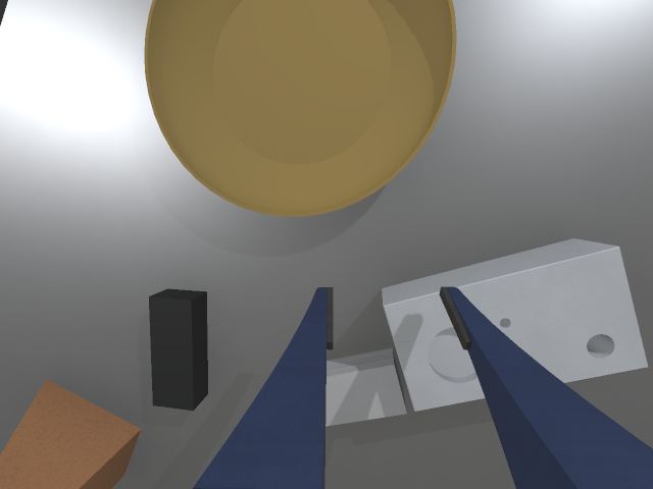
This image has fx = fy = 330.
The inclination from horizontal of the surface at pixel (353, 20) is 0 deg.
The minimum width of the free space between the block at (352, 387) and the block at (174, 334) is 6.0 centimetres.
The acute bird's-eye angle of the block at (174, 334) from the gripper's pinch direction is 88 deg.
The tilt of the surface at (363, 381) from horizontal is 0 deg.
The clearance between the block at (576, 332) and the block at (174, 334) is 11.0 centimetres.
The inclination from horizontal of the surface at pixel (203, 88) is 24 deg.
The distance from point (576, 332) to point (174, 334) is 20.9 centimetres.
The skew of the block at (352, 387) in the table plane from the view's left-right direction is 15 deg.
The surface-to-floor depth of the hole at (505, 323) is 0.4 centimetres.
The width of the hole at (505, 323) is 0.5 centimetres.
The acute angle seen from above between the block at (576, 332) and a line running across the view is 17 deg.
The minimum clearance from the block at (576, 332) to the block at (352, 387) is 0.4 centimetres.
